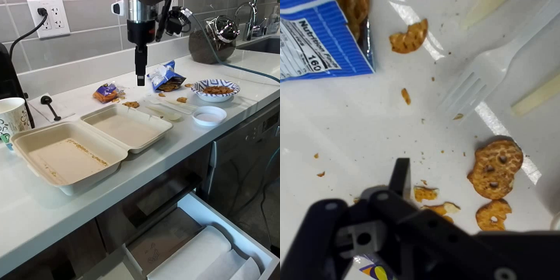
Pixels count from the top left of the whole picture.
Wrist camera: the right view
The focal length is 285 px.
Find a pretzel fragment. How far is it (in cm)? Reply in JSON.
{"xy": [410, 38], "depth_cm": 21.0}
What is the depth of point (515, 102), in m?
0.223
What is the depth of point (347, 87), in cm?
23.6
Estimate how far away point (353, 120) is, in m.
0.248
